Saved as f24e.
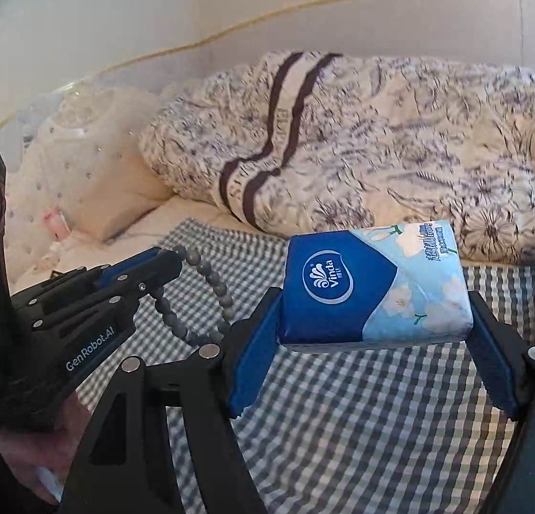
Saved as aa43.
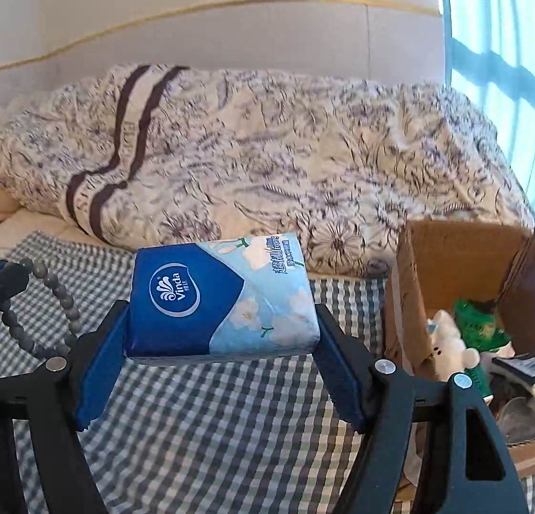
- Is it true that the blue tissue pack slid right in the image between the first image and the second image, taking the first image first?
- no
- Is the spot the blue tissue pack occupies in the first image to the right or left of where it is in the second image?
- right
